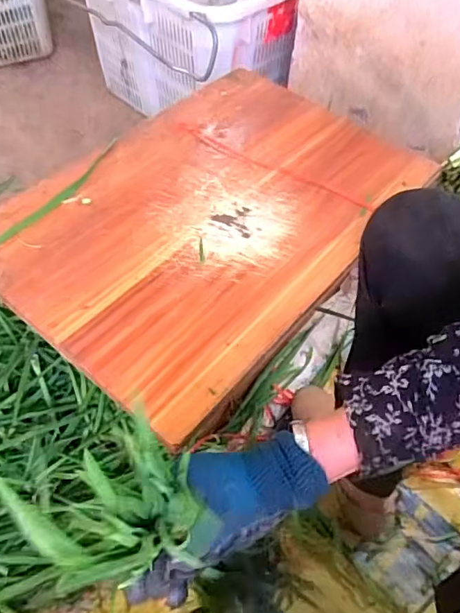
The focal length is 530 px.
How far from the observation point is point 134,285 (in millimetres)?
608

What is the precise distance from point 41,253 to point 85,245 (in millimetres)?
51

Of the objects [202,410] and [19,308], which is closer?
[202,410]

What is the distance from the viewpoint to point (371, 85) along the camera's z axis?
37.33 inches

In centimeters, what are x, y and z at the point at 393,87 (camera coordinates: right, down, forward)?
(29.0, -39.1, 90.7)

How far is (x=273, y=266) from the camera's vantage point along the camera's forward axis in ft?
2.064

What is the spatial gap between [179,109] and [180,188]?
173 mm

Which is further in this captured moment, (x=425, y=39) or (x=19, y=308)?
(x=425, y=39)

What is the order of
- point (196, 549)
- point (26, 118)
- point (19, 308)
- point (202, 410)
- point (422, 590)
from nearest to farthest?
point (196, 549), point (202, 410), point (19, 308), point (422, 590), point (26, 118)

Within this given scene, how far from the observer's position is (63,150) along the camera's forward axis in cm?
118.6

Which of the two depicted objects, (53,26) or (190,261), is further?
(53,26)

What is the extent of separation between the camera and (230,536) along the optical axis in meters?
0.354

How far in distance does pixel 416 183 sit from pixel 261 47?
0.468 metres

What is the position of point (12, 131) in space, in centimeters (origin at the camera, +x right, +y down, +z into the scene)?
(-50.6, -40.8, 122.8)

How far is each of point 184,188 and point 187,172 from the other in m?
0.033

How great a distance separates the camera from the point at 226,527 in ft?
1.167

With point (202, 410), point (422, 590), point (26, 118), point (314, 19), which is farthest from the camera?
point (26, 118)

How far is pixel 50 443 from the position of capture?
764 millimetres

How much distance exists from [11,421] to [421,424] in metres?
0.557

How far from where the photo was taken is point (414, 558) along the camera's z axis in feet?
2.355

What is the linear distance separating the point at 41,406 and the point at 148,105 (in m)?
0.748

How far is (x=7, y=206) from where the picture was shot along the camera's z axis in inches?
26.59

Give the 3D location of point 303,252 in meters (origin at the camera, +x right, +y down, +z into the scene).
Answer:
(0.091, -0.067, 0.645)
